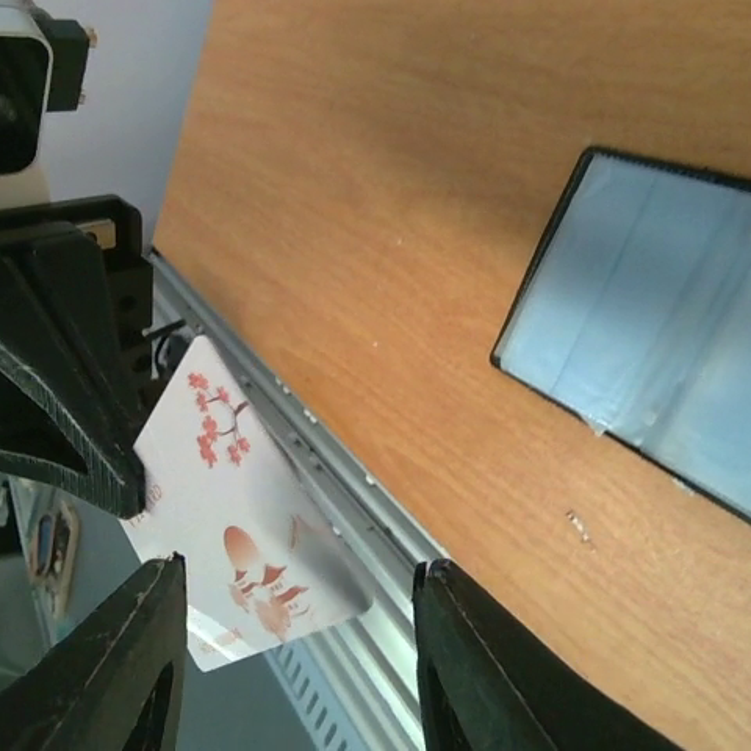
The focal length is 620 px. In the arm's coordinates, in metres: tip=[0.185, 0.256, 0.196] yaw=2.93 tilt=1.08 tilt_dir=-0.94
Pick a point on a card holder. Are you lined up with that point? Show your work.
Card holder: at (653, 321)
Where the gripper would land if lowered vertically: (355, 582)
Offset right in the picture ≈ -0.022 m, after correcting for the viewing angle (in raw pixels, the point is right of the landing spot)
Offset up in the picture ≈ 0.075 m
Picture right, in the arm's axes = (cos(yaw), sin(yaw)) = (cos(2.93), sin(2.93)) = (-0.978, 0.210)
Picture up, in the arm's axes = (-sin(yaw), cos(yaw)) = (-0.210, -0.978)
Move = offset right × picture right + offset up × picture up = -0.022 × (-0.978, 0.210) + 0.075 × (-0.210, -0.978) = (0.006, -0.078) m
New position = tip + move = (0.185, 0.256) + (0.006, -0.078) = (0.191, 0.178) m
Length of the move = √(0.006² + (-0.078)²) = 0.078 m
Lined up (within 0.02 m)? 0.078 ≥ 0.02, so no
